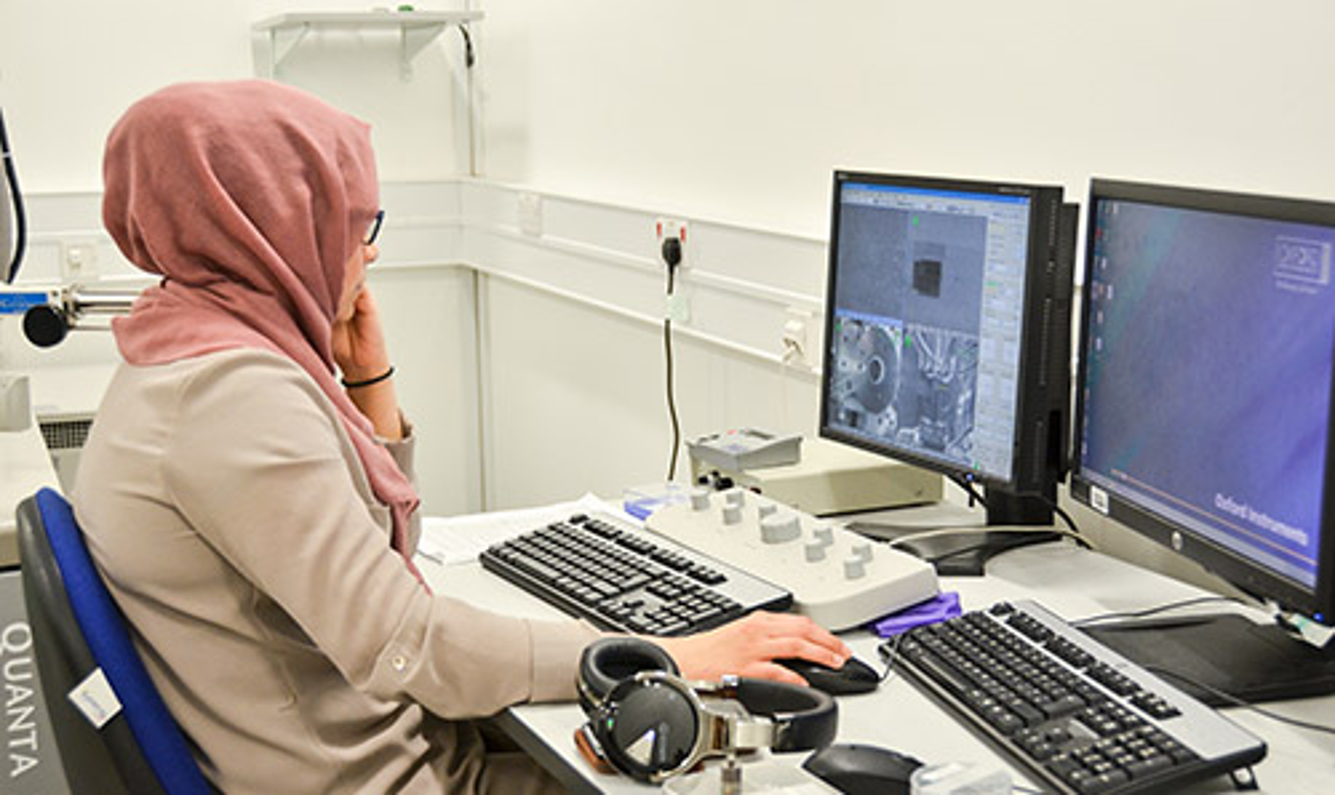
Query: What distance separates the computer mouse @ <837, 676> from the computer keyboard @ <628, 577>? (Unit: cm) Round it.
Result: 30
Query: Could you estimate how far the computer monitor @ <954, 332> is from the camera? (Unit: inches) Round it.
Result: 98
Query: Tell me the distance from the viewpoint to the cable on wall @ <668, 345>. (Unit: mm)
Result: 3662
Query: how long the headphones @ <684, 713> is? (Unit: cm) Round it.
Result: 22
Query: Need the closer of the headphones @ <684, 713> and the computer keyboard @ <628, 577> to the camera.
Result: headphones
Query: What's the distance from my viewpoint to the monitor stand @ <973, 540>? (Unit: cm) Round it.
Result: 254
